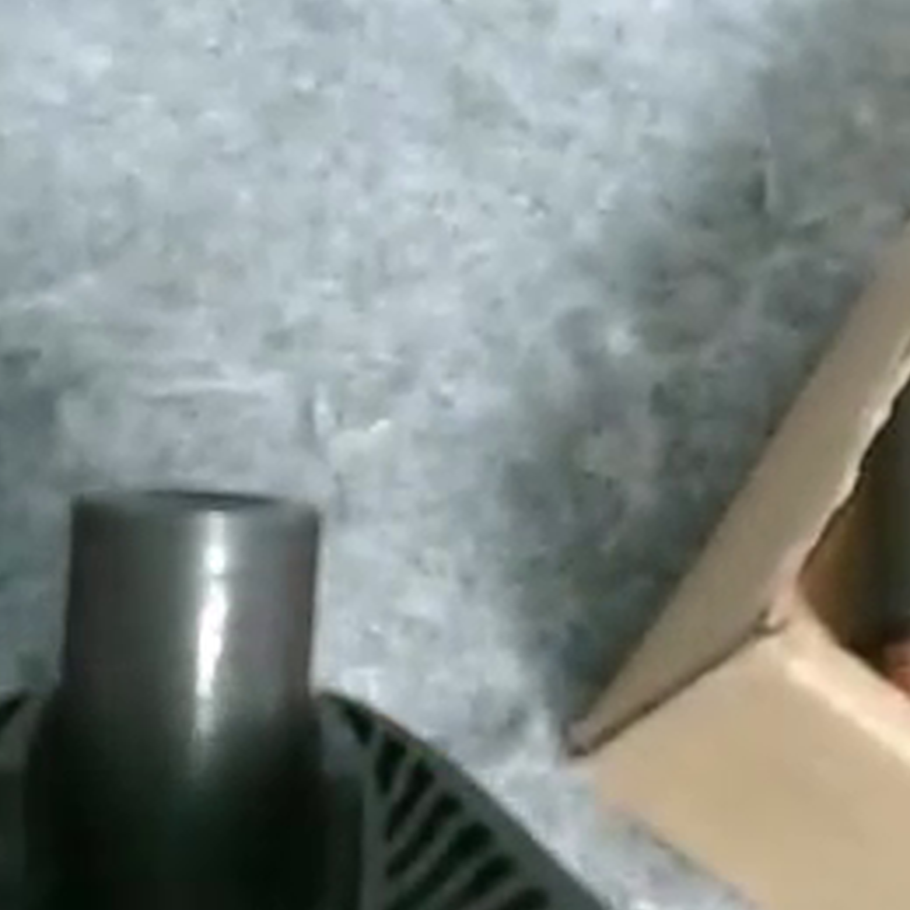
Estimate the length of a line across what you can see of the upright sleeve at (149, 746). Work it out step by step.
Physical span ≈ 2.2 cm
Endpoints: (39, 740), (318, 757)
Span in pixels = √((318 - 39)² + (757 - 740)²) = 280 px
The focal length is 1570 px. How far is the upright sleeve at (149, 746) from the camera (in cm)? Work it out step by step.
Distance = focal length · physical span / span in pixels = 1570 · 2.2 / 280 = 12.3 cm
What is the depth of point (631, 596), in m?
0.182
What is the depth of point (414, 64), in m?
0.208
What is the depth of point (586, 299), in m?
0.198
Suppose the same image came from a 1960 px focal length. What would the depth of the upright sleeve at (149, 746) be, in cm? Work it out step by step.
Distance = focal length · physical span / span in pixels = 1960 · 2.2 / 280 = 15.4 cm
